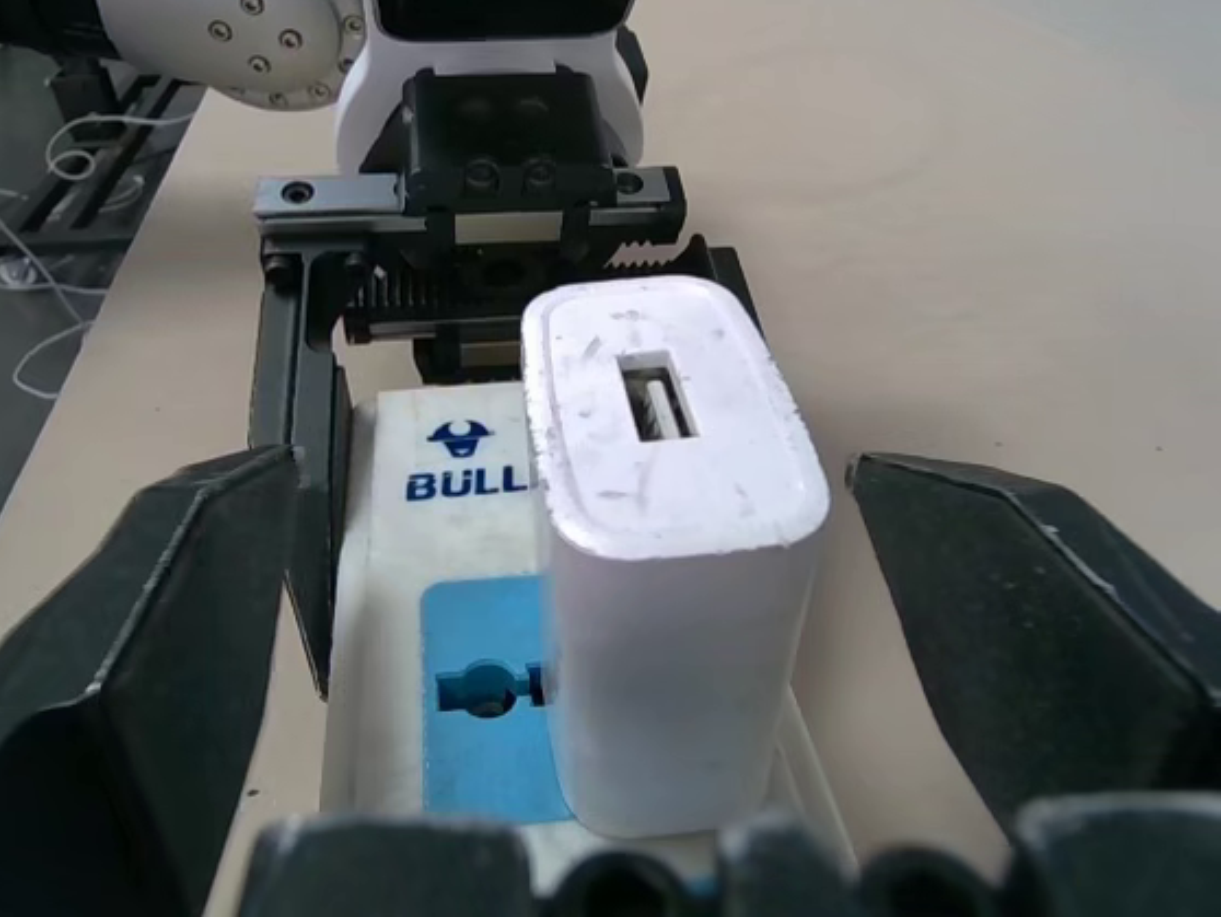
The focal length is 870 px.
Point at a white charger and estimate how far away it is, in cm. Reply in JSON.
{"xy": [668, 543], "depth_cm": 7.1}
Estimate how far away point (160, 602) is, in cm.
6.3
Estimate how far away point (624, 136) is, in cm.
18.3
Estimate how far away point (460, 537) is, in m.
0.127
